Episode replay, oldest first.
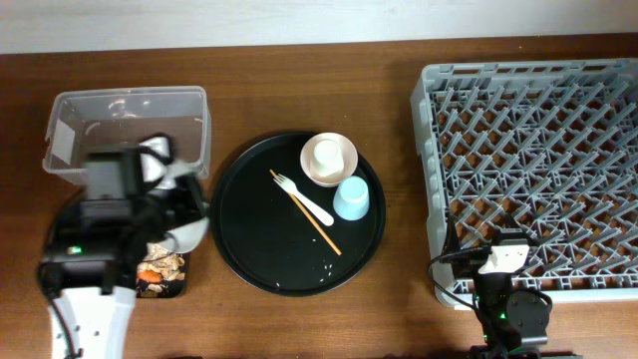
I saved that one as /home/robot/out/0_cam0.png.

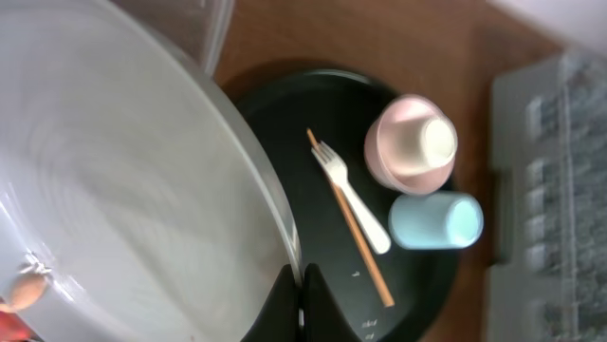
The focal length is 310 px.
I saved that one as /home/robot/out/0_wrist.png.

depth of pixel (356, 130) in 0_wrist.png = 401mm
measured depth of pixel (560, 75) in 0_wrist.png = 446mm
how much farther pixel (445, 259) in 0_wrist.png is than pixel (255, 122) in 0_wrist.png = 82mm
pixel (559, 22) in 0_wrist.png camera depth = 589mm
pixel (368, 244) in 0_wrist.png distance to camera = 389mm
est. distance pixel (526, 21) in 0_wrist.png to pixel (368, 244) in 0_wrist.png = 565mm
